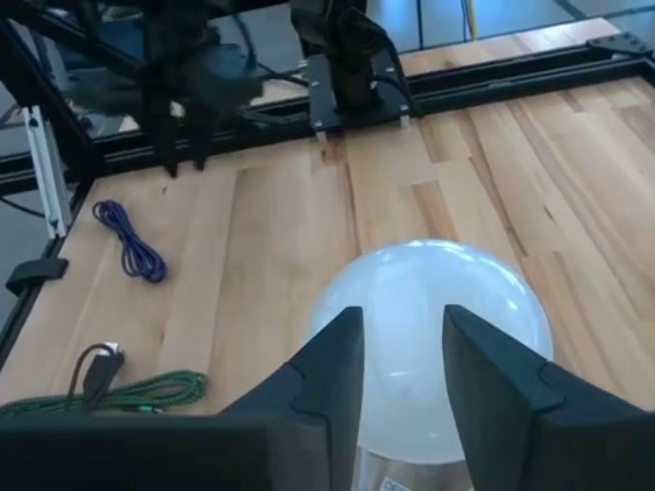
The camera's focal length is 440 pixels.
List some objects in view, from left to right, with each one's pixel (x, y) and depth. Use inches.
- dark blue rope: [138, 259]; 17.4 in
- white plate: [403, 291]; 6.9 in

